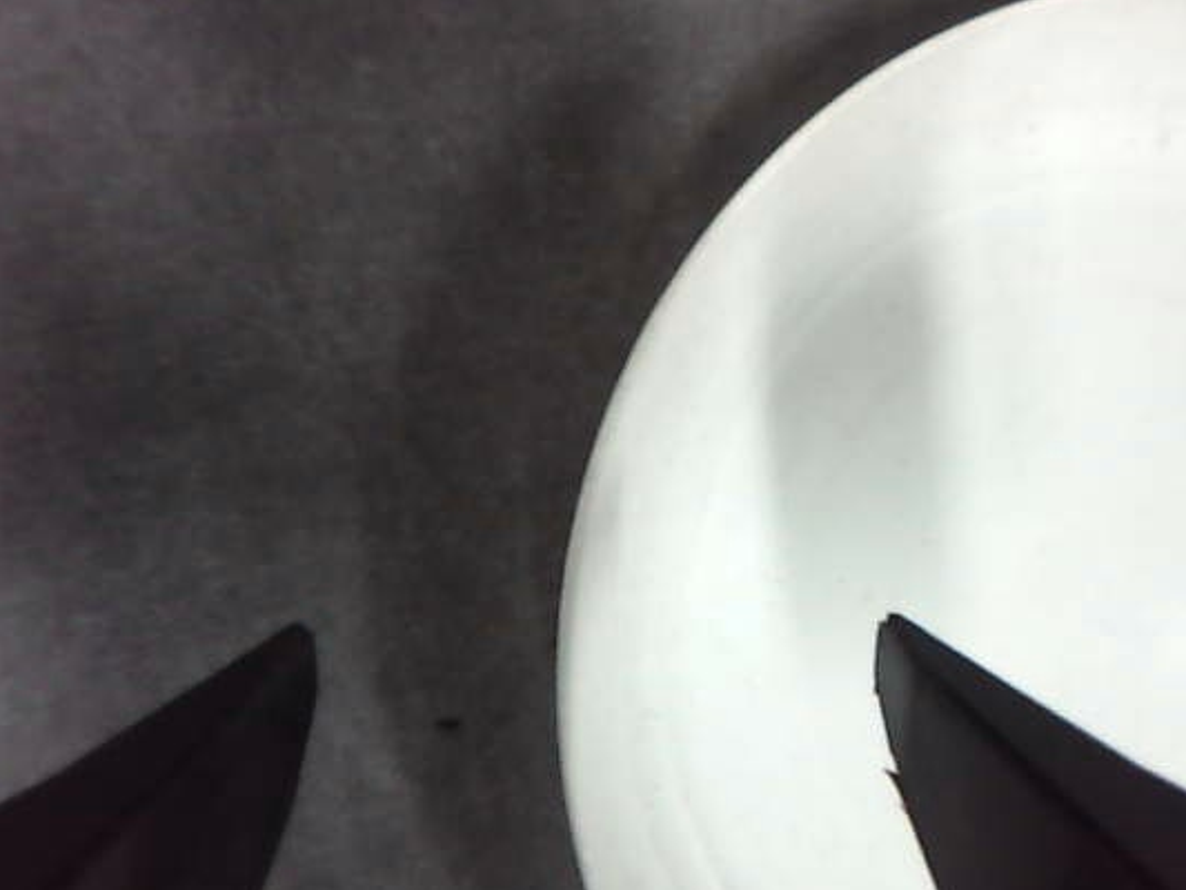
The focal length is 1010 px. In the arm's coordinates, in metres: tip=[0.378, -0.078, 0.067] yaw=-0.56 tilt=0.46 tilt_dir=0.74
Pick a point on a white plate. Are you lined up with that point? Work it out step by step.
White plate: at (984, 450)
Where the gripper would land: (590, 629)
Error right in the picture: about 0.073 m
Error up in the picture: about 0.025 m
Picture right, in the arm's axes = (cos(yaw), sin(yaw)) = (cos(-0.56), sin(-0.56)) = (0.847, -0.531)
Picture up, in the arm's axes = (-sin(yaw), cos(yaw)) = (0.531, 0.847)
Move = error right * picture right + error up * picture up = 0.073 * (0.847, -0.531) + 0.025 * (0.531, 0.847) = (0.075, -0.018) m
New position = tip + move = (0.378, -0.078) + (0.075, -0.018) = (0.453, -0.096) m
Distance to move = sqrt(0.075^2 + (-0.018)^2) = 0.077 m
Lined up (within 0.02 m)? 0.077 >= 0.02, so no
